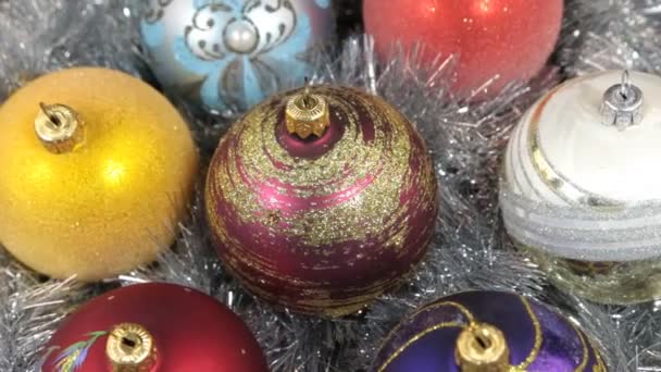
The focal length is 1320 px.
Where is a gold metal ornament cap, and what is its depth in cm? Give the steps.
Position in the image: (59, 127)
Opposite edges: (39, 103), (75, 147)
Size in the image = √((75 − 39)² + (147 − 103)²) = 57 px
Actual size ≈ 2.0 cm
Distance from the camera = focal length × actual size ÷ size in the image = 1320 × 2.0 ÷ 57 = 46.3 cm
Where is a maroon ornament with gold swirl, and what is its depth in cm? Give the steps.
Position in the image: (321, 199)
Opposite edges: (214, 238), (429, 160)
Size in the image = √((429 − 214)² + (238 − 160)²) = 229 px
Actual size ≈ 7.9 cm
Distance from the camera = focal length × actual size ÷ size in the image = 1320 × 7.9 ÷ 229 = 45.5 cm
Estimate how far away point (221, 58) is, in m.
0.527
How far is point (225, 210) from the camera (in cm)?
46.2
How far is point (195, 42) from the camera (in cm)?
52.6
